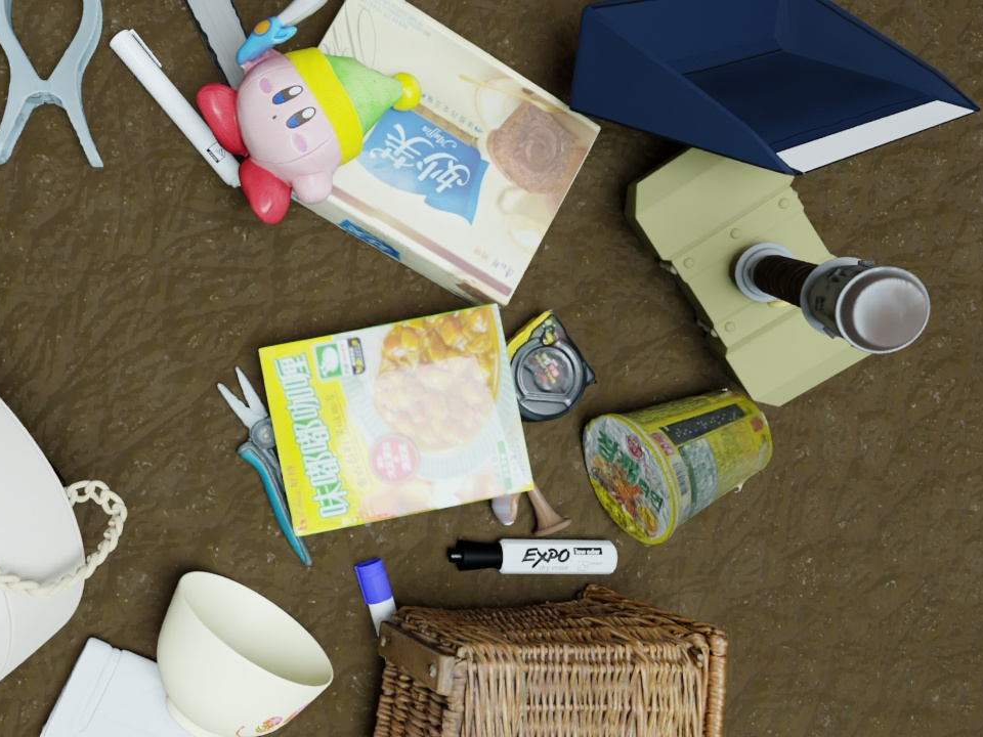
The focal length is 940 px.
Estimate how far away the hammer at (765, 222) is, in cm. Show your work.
Opposite edges: (690, 148), (840, 372)
Real span parallel to the image plane ≈ 16.4 cm
Span in pixels = sqrt((840 - 690)^2 + (372 - 148)^2) = 270 px
Distance from the camera = focal length * real span / span in pixels = 940 * 16.4 / 270 = 57.1 cm
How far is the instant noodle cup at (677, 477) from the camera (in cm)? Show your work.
Opposite edges: (591, 486), (772, 448)
Real span parallel to the image plane ≈ 13.6 cm
Span in pixels = sqrt((772 - 591)^2 + (486 - 448)^2) = 185 px
Distance from the camera = focal length * real span / span in pixels = 940 * 13.6 / 185 = 69.1 cm
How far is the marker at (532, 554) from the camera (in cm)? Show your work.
Opposite edges: (448, 556), (618, 556)
Real span parallel to the image plane ≈ 12.6 cm
Span in pixels = 618 - 448 = 170 px
Distance from the camera = focal length * real span / span in pixels = 940 * 12.6 / 170 = 69.7 cm
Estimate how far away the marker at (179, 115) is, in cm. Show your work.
Opposite edges: (118, 32), (240, 185)
Real span parallel to the image plane ≈ 13.9 cm
Span in pixels = sqrt((240 - 118)^2 + (185 - 32)^2) = 196 px
Distance from the camera = focal length * real span / span in pixels = 940 * 13.9 / 196 = 66.7 cm
